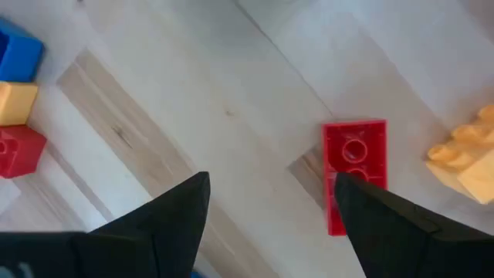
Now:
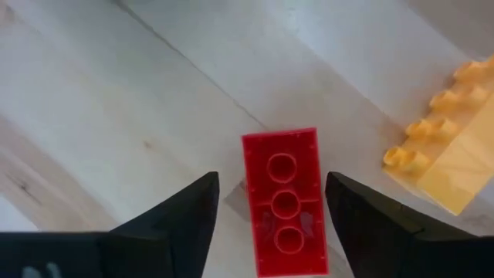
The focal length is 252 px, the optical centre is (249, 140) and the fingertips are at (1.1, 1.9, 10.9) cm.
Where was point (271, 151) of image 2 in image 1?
[347, 137]
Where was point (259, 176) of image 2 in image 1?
[335, 156]
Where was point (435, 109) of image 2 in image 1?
[482, 119]
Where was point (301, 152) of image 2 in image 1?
[371, 139]
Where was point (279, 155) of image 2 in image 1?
[353, 141]
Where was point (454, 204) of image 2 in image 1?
[486, 196]
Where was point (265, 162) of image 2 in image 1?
[341, 146]
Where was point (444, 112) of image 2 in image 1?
[491, 124]
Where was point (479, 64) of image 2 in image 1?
out of view
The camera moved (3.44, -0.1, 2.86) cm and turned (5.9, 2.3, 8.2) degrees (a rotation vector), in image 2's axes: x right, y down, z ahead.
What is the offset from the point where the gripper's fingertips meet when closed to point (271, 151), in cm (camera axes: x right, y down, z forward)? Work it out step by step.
Same point in image 1: (347, 137)
Lens distortion: small
Corrected for the turn = (347, 137) rotated by (-5.9, -2.3, -8.2) degrees = (336, 150)
Shift in x = 336 - 271 = 65 px
Pixels from centre = 336 - 249 = 87 px
Depth = (focal length * move right - pixels from centre * move ahead) / shift = (252 * 3.44 - 87 * 2.86) / 65 = (866.88 - 248.82) / 65 = 618.06 / 65 = 9.5 cm
Right of the camera = (x - centre x) * depth / focal length = (271 - 249) * 9.5 / 252 = 0.8 cm
Down from the camera = (y - centre y) * depth / focal length = (151 - 140) * 9.5 / 252 = 0.4 cm
Offset = (right, down, depth) - fingertips = (0.8, 0.4, 9.5) - (1.1, 1.9, 10.9) = (-0.3, -1.5, -1.4) cm
Would closing now pinch that exact spot? no
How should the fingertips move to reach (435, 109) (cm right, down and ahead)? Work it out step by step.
Same point in image 1: (482, 119)
Lens distortion: small
Corrected for the turn = (482, 119) rotated by (-5.9, -2.3, -8.2) degrees = (459, 114)
Shift in x = 459 - 435 = 24 px
Pixels from centre = 459 - 249 = 210 px
Depth = (focal length * move right - pixels from centre * move ahead) / shift = (252 * 3.44 - 210 * 2.86) / 24 = (866.88 - 600.6) / 24 = 266.28 / 24 = 11.1 cm
Right of the camera = (x - centre x) * depth / focal length = (435 - 249) * 11.1 / 252 = 8.2 cm
Down from the camera = (y - centre y) * depth / focal length = (109 - 140) * 11.1 / 252 = -1.4 cm
Offset = (right, down, depth) - fingertips = (8.2, -1.4, 11.1) - (1.1, 1.9, 10.9) = (7.1, -3.3, 0.2) cm
Would closing now pinch that exact spot? no
